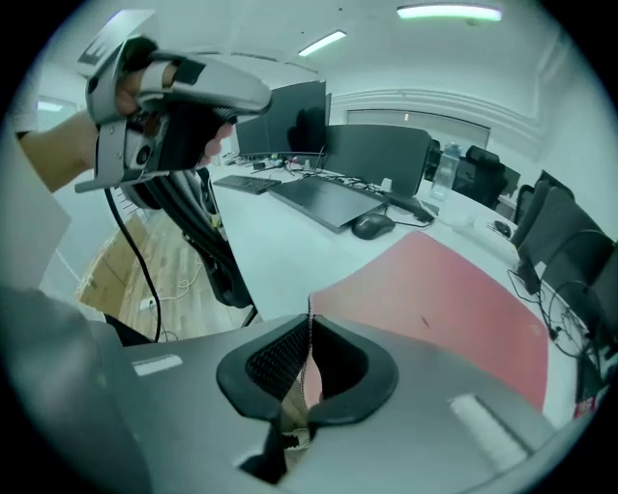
* **closest to lens, the surface at (225, 334) or the surface at (430, 225):** the surface at (225, 334)
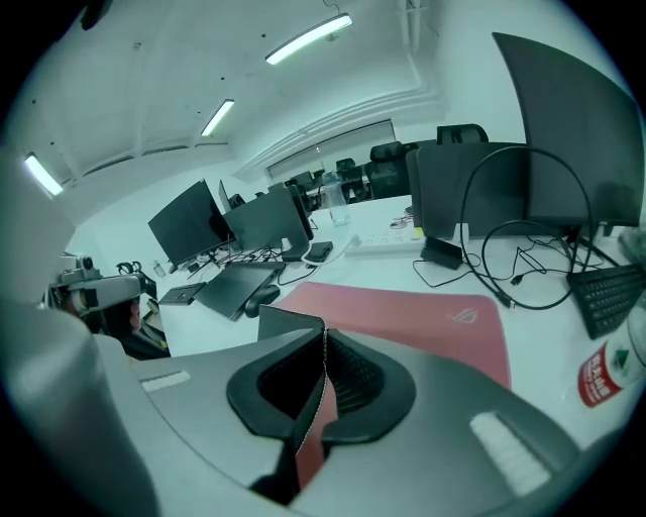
* **closest to lens, the flat pink mat seen at (405, 309) or the surface at (259, 238):** the flat pink mat seen at (405, 309)
